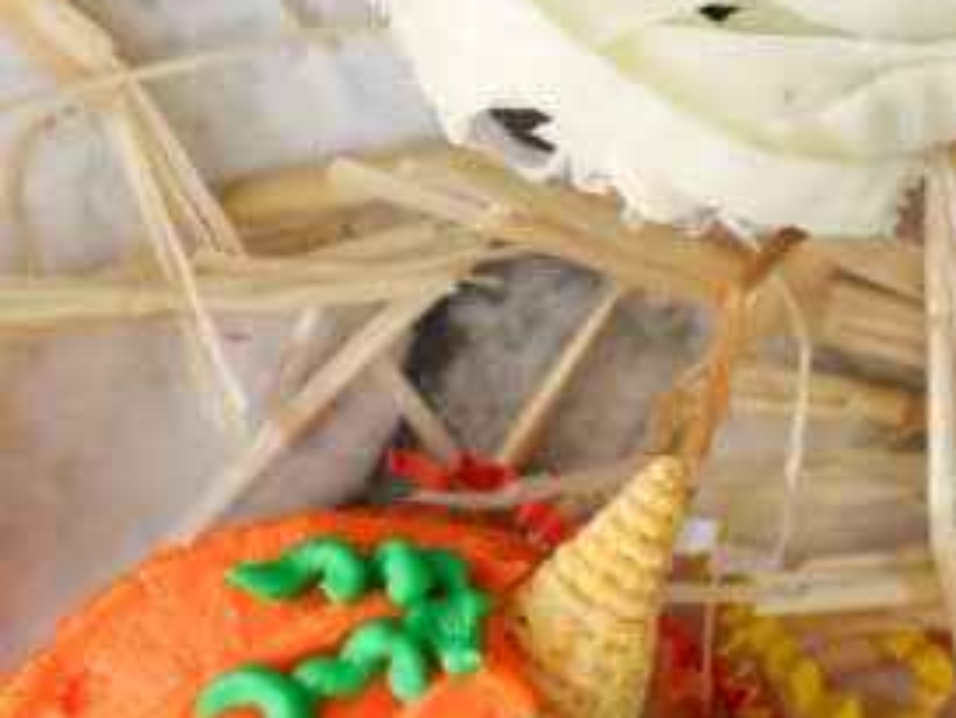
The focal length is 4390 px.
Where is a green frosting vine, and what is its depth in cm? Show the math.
Location: (369, 646)
Edge pixels: (197, 705), (470, 583)
Apparent size = sqrt((470 - 197)^2 + (705 - 583)^2) = 299 px
Real size ≈ 2.6 cm
Distance = focal length * real size / apparent size = 4390 * 2.6 / 299 = 38.2 cm
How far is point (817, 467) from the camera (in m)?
0.436
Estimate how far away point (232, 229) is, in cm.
43.0
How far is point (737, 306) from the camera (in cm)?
42.8
